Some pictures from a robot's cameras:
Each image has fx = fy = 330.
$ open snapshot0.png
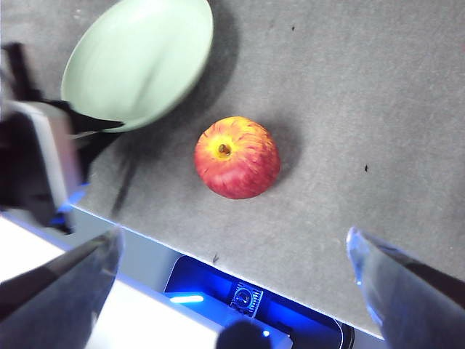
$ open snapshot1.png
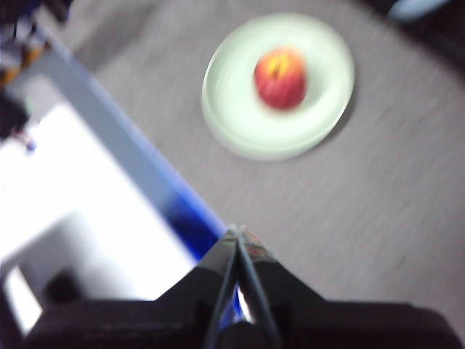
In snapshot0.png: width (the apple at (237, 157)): 6.9 centimeters
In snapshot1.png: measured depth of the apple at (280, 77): 39.6 centimeters
